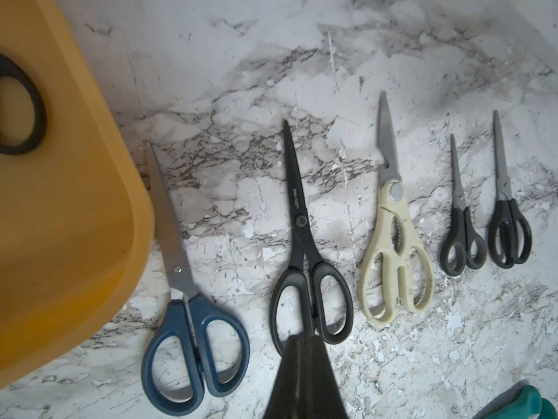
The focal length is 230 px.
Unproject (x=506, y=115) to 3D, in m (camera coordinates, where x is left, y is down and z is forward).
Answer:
(-0.272, -0.106, 0.256)

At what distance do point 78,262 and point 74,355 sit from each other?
5.4 cm

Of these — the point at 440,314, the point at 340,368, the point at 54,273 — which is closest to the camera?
the point at 54,273

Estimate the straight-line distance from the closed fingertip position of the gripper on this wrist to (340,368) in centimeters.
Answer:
14.0

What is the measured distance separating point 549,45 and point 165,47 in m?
0.42

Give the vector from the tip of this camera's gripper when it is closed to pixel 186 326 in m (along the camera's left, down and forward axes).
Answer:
(0.071, 0.022, 0.069)

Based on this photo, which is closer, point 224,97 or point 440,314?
point 224,97

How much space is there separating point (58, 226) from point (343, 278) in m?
0.19

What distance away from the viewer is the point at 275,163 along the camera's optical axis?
0.614 feet

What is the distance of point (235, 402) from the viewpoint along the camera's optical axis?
0.585 ft

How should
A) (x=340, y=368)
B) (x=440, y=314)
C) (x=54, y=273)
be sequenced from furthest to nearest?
(x=440, y=314), (x=340, y=368), (x=54, y=273)

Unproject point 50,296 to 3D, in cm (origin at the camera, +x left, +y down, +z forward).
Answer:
(13.3, 4.8, 15.1)

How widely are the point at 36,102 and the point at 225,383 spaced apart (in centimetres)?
20.5

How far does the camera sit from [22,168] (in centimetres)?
15.1

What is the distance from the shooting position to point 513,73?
25.9 centimetres

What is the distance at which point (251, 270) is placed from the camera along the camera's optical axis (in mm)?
182

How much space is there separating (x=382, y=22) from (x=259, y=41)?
123 millimetres

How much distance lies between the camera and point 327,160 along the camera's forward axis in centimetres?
19.8

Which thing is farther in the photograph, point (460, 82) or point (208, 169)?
point (460, 82)

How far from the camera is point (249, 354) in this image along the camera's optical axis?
6.83 inches

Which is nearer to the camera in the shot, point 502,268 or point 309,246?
point 309,246

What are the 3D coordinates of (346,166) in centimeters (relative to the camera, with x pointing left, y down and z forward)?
(-6.0, -3.5, 20.2)

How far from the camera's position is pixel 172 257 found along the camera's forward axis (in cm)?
16.9

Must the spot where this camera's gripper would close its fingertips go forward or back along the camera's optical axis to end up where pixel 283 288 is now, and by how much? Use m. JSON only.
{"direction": "forward", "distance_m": 0.086}

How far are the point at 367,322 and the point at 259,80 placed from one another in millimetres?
214

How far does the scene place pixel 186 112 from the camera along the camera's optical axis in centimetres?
17.2

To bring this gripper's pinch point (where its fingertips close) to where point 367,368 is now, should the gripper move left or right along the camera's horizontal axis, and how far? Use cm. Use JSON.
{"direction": "right", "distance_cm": 7.2}
